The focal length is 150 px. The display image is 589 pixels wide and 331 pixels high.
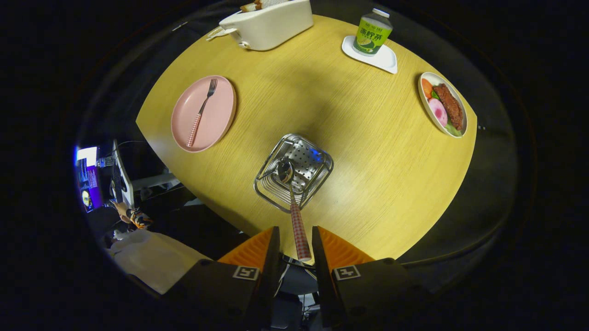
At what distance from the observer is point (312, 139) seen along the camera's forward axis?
27.1cm

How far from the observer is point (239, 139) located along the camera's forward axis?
0.927 feet

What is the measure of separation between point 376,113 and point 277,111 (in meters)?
0.20

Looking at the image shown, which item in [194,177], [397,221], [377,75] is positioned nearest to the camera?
[377,75]

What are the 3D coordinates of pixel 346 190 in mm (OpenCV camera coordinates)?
(92, 40, 278)

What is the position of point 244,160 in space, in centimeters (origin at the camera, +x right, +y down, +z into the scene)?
(-10.9, -2.7, 28.8)

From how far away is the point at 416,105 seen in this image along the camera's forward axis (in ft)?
0.75

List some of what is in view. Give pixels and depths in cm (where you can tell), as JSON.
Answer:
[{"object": "pink plate", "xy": [223, 117], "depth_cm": 27.4}, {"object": "wire cutlery holder", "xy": [298, 171]}, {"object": "yellow table", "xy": [359, 151], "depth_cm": 26.5}, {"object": "spoon", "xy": [294, 207]}, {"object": "fork", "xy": [198, 116], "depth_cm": 27.6}]

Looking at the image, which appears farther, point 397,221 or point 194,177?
point 194,177

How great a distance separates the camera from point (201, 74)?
26.3 cm

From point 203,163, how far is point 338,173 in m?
0.30

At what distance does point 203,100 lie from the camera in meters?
0.27

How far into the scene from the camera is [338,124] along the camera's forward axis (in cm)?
26.1

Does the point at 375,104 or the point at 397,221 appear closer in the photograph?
the point at 375,104

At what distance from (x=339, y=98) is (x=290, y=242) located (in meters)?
0.37

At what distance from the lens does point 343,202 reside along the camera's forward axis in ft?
0.93

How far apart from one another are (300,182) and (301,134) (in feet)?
0.34

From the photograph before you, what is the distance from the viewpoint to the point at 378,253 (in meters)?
0.29
